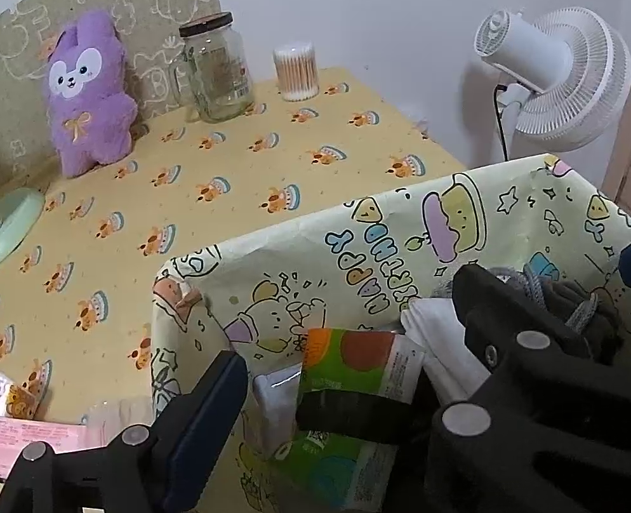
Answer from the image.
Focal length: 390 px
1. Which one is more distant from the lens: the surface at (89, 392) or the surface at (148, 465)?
The surface at (89, 392) is farther.
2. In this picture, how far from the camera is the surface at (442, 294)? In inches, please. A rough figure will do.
I'd estimate 8 inches.
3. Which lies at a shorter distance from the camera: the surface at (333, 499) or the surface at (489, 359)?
The surface at (489, 359), I think.
